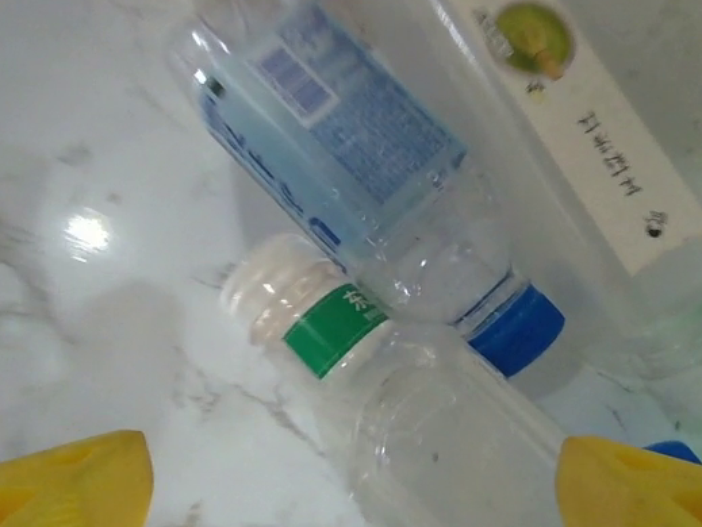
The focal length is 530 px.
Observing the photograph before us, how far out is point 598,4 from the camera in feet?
0.61

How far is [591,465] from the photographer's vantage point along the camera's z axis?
8.2cm

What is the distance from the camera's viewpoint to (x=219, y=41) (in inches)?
6.92

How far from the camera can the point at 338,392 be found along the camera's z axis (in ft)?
0.54

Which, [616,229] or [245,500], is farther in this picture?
[245,500]

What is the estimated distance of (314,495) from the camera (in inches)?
7.91

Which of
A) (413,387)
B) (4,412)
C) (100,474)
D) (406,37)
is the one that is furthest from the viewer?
(4,412)

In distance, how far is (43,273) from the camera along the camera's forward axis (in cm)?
21.4

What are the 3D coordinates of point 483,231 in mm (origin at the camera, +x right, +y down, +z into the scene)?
(44, -10, 175)

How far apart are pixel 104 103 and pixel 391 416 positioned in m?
0.18

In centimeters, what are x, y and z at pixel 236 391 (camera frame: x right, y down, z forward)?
(-4.5, 5.0, 20.7)

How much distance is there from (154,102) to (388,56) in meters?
0.11

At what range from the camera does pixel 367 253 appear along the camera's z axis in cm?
16.6

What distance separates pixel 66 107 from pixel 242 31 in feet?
0.33

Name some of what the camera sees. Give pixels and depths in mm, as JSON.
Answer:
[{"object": "blue-label bottle", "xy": [338, 131], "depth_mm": 166}, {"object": "green-banded bottle", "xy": [394, 389], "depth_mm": 159}, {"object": "pale-label bottle", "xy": [583, 131], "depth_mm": 165}]

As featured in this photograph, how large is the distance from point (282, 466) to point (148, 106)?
15.9 centimetres

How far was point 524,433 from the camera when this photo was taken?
0.15 meters

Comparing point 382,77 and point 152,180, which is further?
point 152,180
